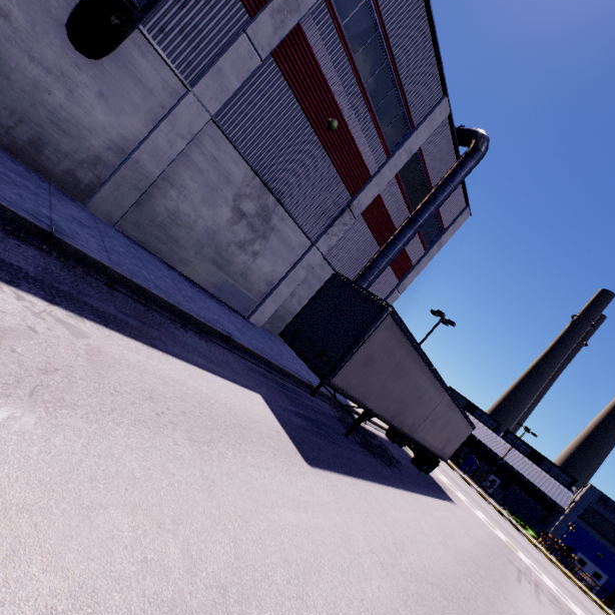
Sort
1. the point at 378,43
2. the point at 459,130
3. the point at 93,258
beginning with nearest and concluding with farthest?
1. the point at 93,258
2. the point at 378,43
3. the point at 459,130

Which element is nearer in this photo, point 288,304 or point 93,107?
point 93,107

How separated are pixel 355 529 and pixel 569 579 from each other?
40770 mm

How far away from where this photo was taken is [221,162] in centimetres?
1166

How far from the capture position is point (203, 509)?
3.43m

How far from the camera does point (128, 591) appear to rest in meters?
2.25

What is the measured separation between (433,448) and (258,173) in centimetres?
1584

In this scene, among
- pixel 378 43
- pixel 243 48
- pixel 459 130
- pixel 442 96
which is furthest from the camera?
pixel 459 130

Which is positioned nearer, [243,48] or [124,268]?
[124,268]

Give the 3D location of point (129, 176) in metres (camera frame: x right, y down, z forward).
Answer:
(-5.63, -4.14, 10.08)

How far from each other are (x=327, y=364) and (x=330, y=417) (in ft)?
13.2

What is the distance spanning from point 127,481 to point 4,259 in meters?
3.89

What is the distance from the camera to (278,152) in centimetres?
1270

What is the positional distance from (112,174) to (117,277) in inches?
188

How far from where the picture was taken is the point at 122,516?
268cm

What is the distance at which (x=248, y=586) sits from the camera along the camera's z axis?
304 cm

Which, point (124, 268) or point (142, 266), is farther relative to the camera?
point (142, 266)

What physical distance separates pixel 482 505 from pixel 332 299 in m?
29.4

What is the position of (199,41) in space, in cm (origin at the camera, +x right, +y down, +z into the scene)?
(-326, -806, 963)

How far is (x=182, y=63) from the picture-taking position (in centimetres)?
965

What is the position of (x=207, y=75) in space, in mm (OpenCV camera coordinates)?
(-3121, -7269, 9973)

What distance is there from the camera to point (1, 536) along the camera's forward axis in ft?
6.49

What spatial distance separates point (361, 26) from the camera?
484 inches
